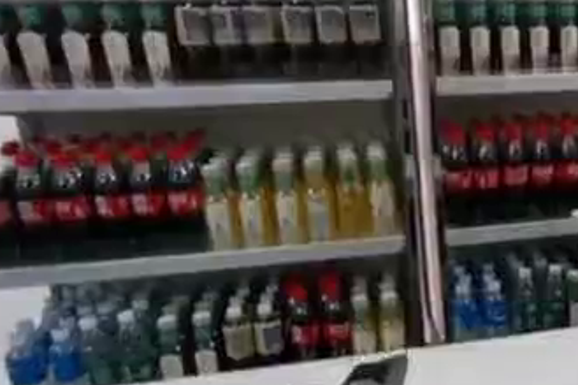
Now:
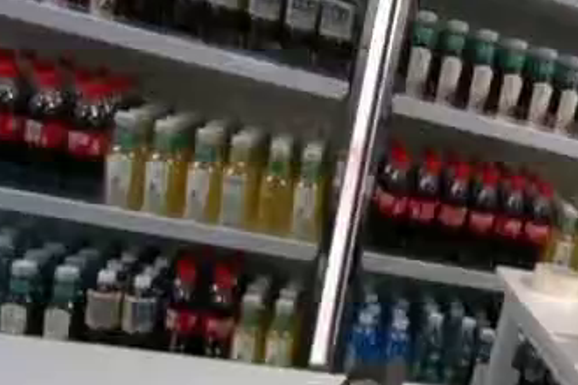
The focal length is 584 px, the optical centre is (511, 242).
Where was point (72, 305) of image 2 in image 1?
[214, 343]
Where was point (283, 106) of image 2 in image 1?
[339, 118]
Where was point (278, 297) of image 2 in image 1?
[381, 292]
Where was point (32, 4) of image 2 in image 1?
[106, 92]
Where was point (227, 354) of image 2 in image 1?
[351, 352]
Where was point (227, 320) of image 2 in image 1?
[344, 323]
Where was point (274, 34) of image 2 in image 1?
[314, 55]
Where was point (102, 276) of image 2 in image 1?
[230, 313]
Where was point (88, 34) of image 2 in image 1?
[158, 105]
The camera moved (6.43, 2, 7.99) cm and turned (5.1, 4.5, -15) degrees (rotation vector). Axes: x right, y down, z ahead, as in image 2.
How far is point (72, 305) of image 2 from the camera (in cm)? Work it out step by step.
Same point in image 1: (214, 343)
Lens distortion: too large to triangulate
Depth ≈ 119.9 cm
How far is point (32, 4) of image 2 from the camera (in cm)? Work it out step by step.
Same point in image 1: (106, 92)
Lens distortion: too large to triangulate
Depth ≈ 107.0 cm
